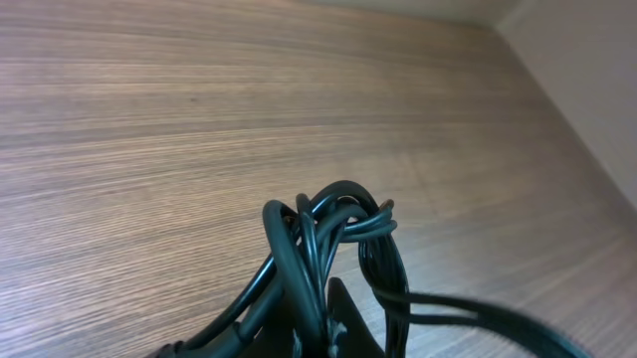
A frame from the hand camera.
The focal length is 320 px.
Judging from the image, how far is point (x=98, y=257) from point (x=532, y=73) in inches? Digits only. 33.1
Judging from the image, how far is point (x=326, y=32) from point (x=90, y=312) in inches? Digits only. 17.5
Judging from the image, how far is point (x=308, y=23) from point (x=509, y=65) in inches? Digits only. 18.4
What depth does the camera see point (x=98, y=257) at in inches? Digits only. 9.5
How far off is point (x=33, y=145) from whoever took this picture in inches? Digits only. 10.2
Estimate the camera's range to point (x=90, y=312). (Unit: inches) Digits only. 8.8
